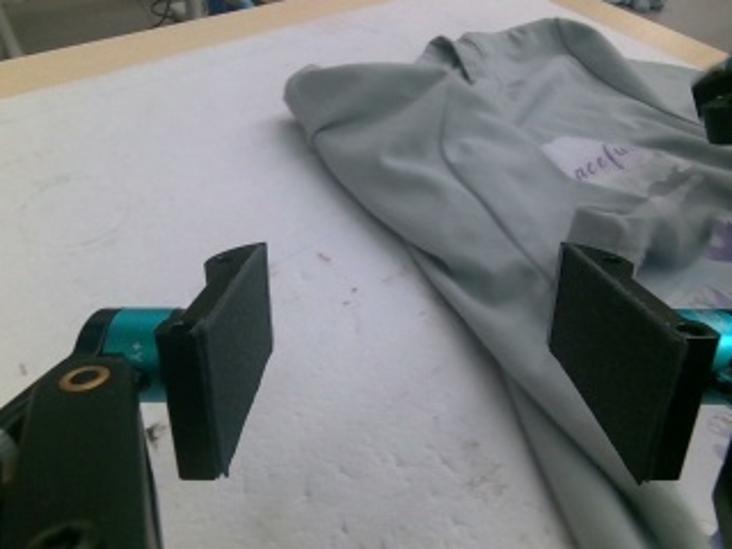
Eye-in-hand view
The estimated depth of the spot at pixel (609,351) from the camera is 88 millimeters.
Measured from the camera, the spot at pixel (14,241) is 224 millimeters away.
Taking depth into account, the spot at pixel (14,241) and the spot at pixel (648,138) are 374 millimeters apart.
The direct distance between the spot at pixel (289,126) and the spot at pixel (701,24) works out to 2708 millimeters.
